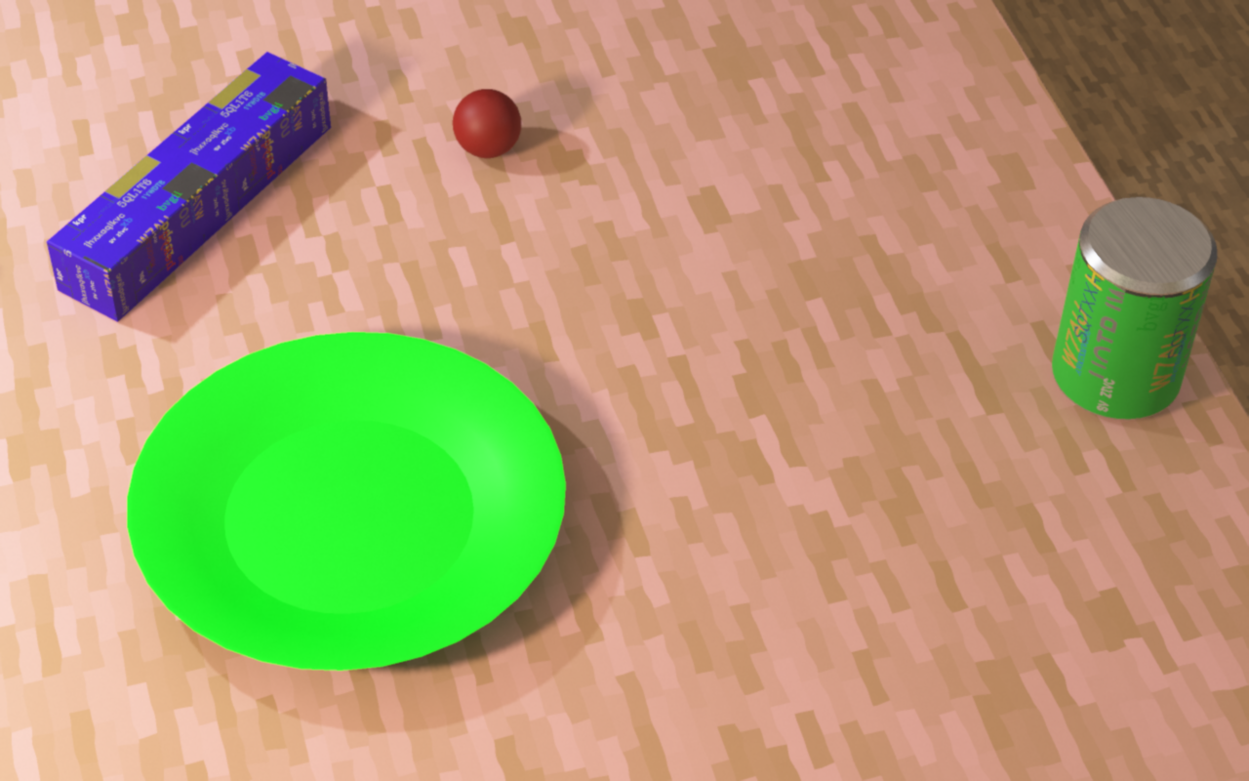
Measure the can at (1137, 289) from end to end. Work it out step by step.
Real size ~ 12.6 cm
Endpoints: (1105, 417), (1160, 199)
Size in the image = sqrt((1160 - 1105)**2 + (417 - 199)**2) = 225 px
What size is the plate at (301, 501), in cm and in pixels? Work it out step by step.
Real size ~ 23.2 cm
Endpoints: (127, 501), (564, 501)
Size in the image = 564 - 127 = 437 px
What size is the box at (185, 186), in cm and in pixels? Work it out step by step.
Real size ~ 20.7 cm
Endpoints: (67, 295), (311, 72)
Size in the image = sqrt((311 - 67)**2 + (295 - 72)**2) = 331 px
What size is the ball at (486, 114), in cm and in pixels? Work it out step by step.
Real size ~ 4.2 cm
Endpoints: (486, 89), (486, 157)
Size in the image = 157 - 89 = 68 px
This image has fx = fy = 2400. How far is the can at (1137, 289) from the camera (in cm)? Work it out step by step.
Distance from the camera = focal length * real size / size in the image = 2400 * 12.6 / 225 = 134.4 cm
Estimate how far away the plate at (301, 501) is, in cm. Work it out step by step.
Distance from the camera = focal length * real size / size in the image = 2400 * 23.2 / 437 = 127.4 cm
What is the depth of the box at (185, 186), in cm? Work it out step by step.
Distance from the camera = focal length * real size / size in the image = 2400 * 20.7 / 331 = 150.1 cm
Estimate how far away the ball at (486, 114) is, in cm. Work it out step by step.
Distance from the camera = focal length * real size / size in the image = 2400 * 4.2 / 68 = 148.2 cm
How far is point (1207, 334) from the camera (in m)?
2.600
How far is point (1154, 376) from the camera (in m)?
1.325
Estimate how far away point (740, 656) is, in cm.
124.2
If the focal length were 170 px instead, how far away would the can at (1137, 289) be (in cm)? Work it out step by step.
Distance from the camera = focal length * real size / size in the image = 170 * 12.6 / 225 = 9.5 cm
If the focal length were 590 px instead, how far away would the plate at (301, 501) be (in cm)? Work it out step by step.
Distance from the camera = focal length * real size / size in the image = 590 * 23.2 / 437 = 31.3 cm
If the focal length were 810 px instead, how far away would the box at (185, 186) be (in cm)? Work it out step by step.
Distance from the camera = focal length * real size / size in the image = 810 * 20.7 / 331 = 50.7 cm
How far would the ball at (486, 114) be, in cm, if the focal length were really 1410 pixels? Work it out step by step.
Distance from the camera = focal length * real size / size in the image = 1410 * 4.2 / 68 = 87.1 cm
